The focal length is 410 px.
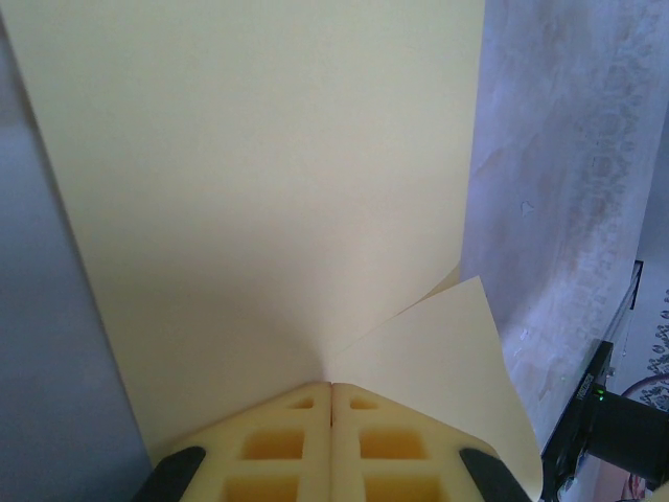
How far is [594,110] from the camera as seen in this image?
0.737 feet

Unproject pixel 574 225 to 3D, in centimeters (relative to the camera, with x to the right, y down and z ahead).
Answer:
(14.8, -1.7, 24.5)

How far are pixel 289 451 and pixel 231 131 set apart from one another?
56mm

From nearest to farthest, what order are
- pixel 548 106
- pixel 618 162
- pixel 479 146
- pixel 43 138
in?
pixel 43 138
pixel 479 146
pixel 548 106
pixel 618 162

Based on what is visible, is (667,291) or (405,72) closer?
(405,72)

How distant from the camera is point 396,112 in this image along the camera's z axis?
3.76 inches

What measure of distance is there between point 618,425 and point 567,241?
23.1 cm

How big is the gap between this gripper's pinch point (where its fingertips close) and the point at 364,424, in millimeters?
23

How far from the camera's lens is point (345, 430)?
70 millimetres

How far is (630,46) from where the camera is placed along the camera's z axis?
259 mm

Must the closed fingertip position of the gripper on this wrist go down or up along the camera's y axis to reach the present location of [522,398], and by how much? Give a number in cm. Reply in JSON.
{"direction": "down", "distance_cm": 5.0}

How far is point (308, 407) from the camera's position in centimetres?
8.2

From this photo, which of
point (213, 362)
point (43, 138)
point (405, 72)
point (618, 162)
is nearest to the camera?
point (43, 138)

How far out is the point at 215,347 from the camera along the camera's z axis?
0.234 feet

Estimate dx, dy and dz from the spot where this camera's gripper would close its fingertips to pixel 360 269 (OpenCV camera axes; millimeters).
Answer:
(7, -31, 3)

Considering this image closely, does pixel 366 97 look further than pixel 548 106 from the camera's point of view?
No

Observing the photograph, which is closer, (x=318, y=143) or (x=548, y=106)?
(x=318, y=143)

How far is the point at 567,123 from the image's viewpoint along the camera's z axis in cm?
19.4

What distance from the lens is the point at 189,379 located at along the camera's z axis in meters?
0.069

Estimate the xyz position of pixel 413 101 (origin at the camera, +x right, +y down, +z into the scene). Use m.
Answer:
(0.021, -0.037, 0.099)

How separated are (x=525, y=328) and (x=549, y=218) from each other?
57 millimetres

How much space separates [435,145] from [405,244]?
0.028 meters

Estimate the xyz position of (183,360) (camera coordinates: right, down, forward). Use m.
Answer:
(-0.024, 0.017, 0.067)

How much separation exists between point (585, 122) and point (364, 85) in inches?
7.44

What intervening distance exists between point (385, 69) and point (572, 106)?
0.495 feet

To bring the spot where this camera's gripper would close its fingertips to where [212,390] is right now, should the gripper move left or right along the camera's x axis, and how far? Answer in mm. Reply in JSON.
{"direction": "left", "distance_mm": 21}

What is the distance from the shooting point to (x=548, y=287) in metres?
0.228
